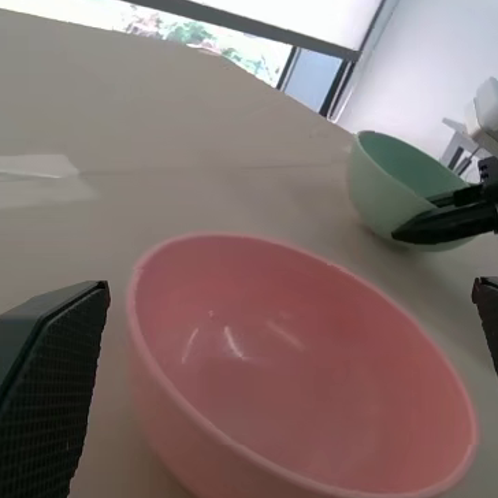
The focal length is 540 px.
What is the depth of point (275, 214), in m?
0.434
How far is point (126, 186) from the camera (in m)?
0.381
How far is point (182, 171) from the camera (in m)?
0.439
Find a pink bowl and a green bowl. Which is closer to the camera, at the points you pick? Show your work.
Pink bowl: pixel (296, 398), depth ~ 25.2 cm
Green bowl: pixel (402, 192), depth ~ 42.0 cm
Comparison: 25.2 < 42.0
Closer to the camera: pink bowl
